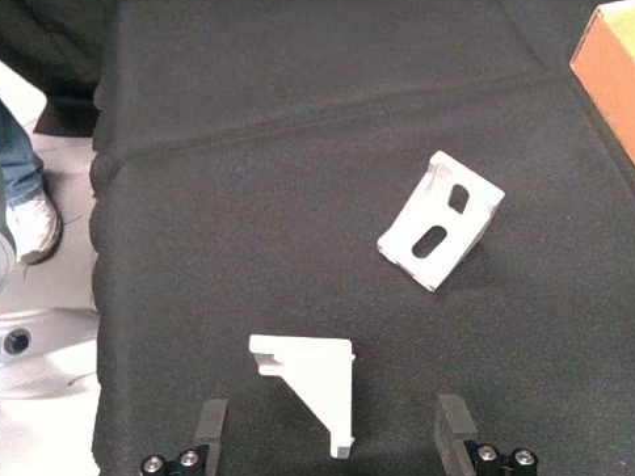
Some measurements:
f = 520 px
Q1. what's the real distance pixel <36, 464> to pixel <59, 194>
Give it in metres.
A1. 0.675 m.

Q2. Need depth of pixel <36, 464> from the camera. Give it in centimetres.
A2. 44.1 cm.

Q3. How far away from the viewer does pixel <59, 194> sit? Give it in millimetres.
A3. 994 mm.

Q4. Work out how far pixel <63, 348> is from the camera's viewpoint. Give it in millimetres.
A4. 613 mm.

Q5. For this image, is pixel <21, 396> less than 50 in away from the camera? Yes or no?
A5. Yes.

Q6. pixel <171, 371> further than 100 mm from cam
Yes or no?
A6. Yes.

